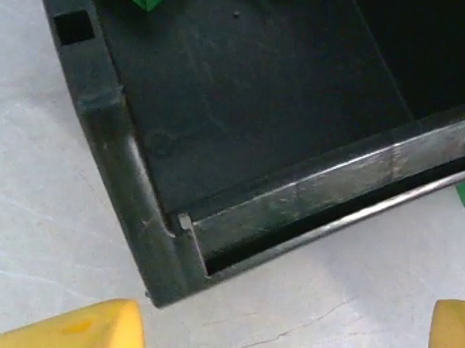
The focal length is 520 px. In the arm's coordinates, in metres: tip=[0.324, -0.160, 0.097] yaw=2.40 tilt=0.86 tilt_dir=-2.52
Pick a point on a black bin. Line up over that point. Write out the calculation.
Black bin: at (107, 119)
Going straight down, the gripper lands at: (229, 334)
Error right in the image ~ -0.034 m
Error up in the image ~ 0.038 m
Image right, in the arm's axes = (cos(yaw), sin(yaw)) = (cos(2.40), sin(2.40)) = (-0.737, 0.675)
Image up, in the arm's axes = (-sin(yaw), cos(yaw)) = (-0.675, -0.737)
Move = error right * image right + error up * image up = -0.034 * (-0.737, 0.675) + 0.038 * (-0.675, -0.737) = (-0.001, -0.051) m
New position = tip + move = (0.324, -0.160) + (-0.001, -0.051) = (0.323, -0.211) m
Length of the move = sqrt((-0.001)**2 + (-0.051)**2) = 0.051 m
Lined up already (within 0.02 m)? 0.051 >= 0.02, so no
